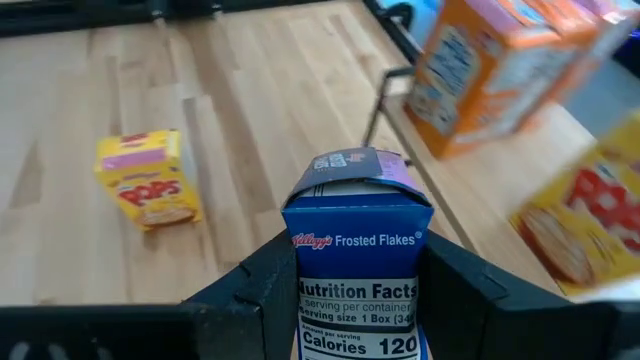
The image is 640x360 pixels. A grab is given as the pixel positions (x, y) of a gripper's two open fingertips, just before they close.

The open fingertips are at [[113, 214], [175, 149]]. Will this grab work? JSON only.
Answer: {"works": false, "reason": "finger_hits_object"}

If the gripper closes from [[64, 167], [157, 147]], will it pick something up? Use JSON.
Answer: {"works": false, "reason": "finger_hits_object"}

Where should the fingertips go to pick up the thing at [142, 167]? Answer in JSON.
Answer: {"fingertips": [[98, 189], [192, 170]]}

